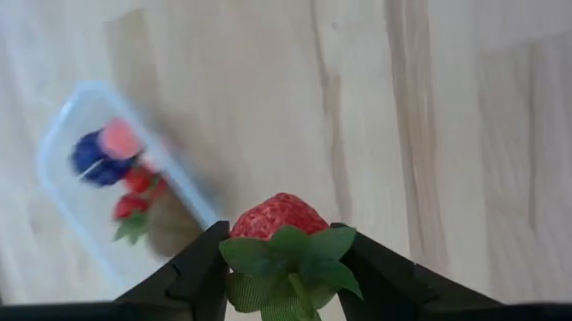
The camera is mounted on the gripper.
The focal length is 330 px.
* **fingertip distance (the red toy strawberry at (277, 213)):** 2 centimetres.
